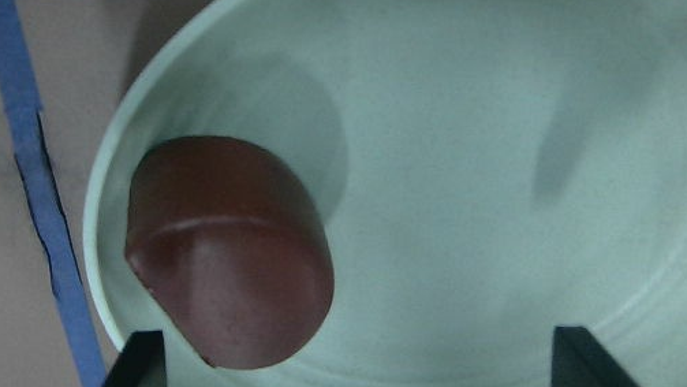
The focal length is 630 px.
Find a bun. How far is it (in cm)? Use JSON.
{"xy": [231, 252], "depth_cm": 14.2}
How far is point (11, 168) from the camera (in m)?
0.178
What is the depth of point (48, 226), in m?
0.190
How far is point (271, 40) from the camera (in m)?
0.150
